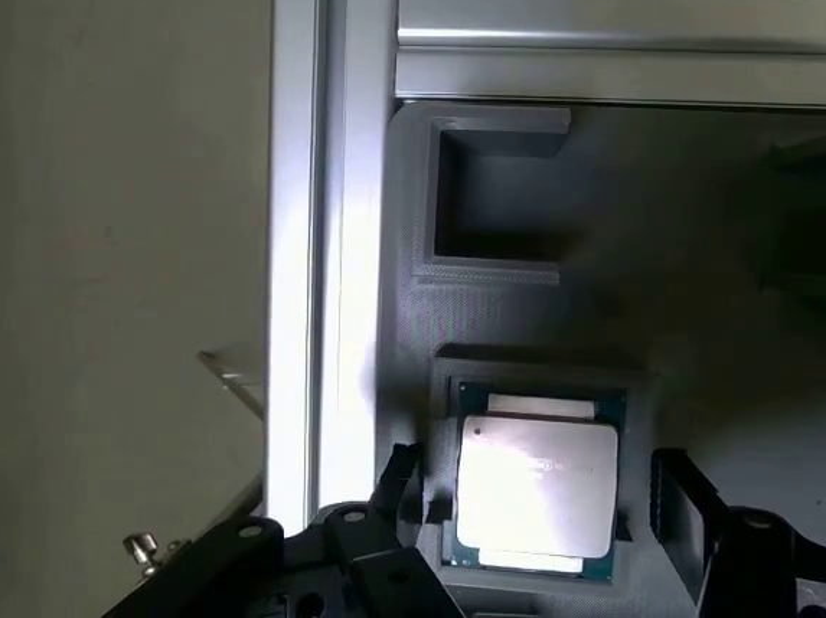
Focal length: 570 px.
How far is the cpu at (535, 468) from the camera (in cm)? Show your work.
Physical size: about 4.9 cm
Endpoints: (527, 571), (542, 396)
Size in pixels = sqrt((542 - 527)^2 + (571 - 396)^2) = 176 px
Distance from the camera = focal length * physical size / size in pixels = 570 * 4.9 / 176 = 15.9 cm
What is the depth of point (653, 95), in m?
0.156
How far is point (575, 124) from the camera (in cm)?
15.4
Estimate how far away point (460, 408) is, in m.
0.152
